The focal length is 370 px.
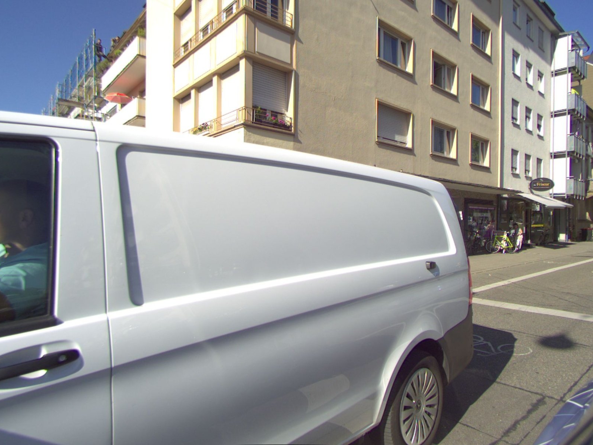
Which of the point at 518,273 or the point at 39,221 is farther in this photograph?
the point at 518,273

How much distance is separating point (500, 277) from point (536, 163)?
55.7 feet

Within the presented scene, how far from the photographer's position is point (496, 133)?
1951 cm

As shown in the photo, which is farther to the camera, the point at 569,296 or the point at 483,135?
the point at 483,135

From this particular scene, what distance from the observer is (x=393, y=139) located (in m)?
13.7

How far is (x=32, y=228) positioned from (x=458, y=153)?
17.7 metres

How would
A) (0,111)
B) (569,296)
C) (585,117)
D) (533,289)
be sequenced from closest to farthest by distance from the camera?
(0,111), (569,296), (533,289), (585,117)

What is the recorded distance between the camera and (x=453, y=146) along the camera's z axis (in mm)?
16827

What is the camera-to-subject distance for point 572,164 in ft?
83.1

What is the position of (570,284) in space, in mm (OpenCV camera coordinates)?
(6597, 1443, 9152)

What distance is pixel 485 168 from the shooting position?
18.7 m

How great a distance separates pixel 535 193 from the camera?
22084 millimetres

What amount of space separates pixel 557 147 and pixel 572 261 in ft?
48.5

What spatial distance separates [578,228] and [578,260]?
18.9m

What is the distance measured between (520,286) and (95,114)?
391 inches

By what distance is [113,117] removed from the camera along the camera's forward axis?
127cm

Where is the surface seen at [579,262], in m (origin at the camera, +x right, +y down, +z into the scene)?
(10.87, 1.46, 14.57)

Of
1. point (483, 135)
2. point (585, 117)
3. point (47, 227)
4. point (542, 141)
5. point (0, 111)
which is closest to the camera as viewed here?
point (0, 111)

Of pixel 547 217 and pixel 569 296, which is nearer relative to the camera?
pixel 569 296

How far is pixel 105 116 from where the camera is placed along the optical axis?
124cm

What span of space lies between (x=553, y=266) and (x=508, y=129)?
10.2 meters

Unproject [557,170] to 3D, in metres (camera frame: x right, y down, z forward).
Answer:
(17.93, -3.42, 25.90)

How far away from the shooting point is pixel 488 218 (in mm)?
21319
